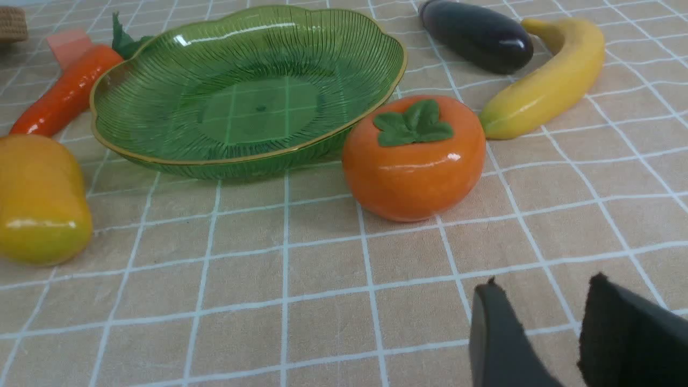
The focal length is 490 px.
<question>is the spot at (x=303, y=28) closer than 300 millimetres to the camera
Answer yes or no.</question>
<answer>No.</answer>
<question>Depth check: is the spot at (x=657, y=104) in front of the spot at (x=34, y=334) from the camera's point of view? Answer yes or no.</question>
<answer>No.</answer>
<question>Measure the spot at (x=43, y=309) to the spot at (x=303, y=28), straight line. Use a full sentence.</question>
<answer>The distance of the spot at (x=43, y=309) from the spot at (x=303, y=28) is about 314 millimetres.</answer>
<question>Range to the spot at (x=43, y=309)? Use a full sentence.</question>
<answer>The range from the camera to the spot at (x=43, y=309) is 284 millimetres.</answer>
